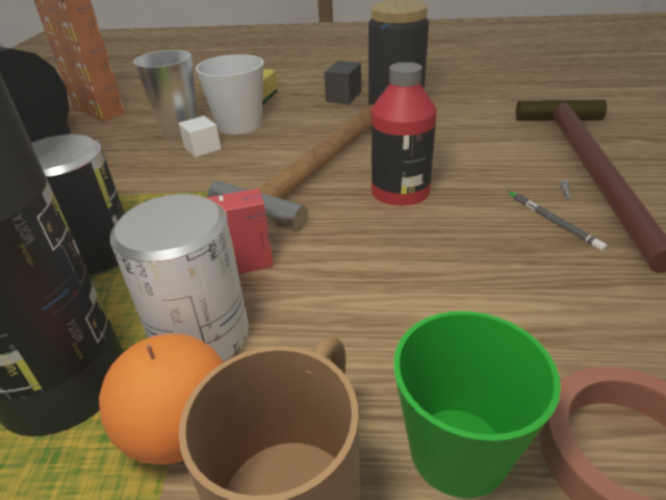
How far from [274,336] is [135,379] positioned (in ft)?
0.428

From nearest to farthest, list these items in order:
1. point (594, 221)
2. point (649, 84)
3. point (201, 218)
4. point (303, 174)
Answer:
point (201, 218), point (594, 221), point (303, 174), point (649, 84)

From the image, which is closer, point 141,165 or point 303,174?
point 303,174

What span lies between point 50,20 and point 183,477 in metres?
0.675

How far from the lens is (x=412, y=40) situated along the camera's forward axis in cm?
64.7

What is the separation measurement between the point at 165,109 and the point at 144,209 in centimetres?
36.1

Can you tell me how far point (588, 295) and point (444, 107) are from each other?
1.341 ft

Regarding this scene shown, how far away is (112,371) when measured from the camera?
28.8 centimetres

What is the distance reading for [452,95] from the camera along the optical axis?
773mm

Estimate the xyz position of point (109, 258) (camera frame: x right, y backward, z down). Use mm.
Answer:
(-202, -454, 8)

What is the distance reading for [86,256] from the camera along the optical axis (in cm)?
44.1

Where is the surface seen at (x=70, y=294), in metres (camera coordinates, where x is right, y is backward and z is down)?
(-0.156, -0.299, 0.026)

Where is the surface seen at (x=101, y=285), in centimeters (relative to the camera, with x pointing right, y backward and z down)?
(-20.7, -44.8, 3.2)

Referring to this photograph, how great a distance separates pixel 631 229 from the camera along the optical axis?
45.5 centimetres

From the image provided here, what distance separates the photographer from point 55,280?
28.7cm

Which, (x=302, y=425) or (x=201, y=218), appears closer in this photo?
(x=302, y=425)

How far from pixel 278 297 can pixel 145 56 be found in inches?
16.62

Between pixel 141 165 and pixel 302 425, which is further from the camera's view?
pixel 141 165

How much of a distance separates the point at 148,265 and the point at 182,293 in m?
0.029

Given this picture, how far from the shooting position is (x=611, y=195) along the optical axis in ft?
1.630

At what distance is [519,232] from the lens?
0.484 metres

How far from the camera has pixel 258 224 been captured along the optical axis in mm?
427

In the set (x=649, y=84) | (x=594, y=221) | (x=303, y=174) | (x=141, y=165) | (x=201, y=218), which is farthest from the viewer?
(x=649, y=84)
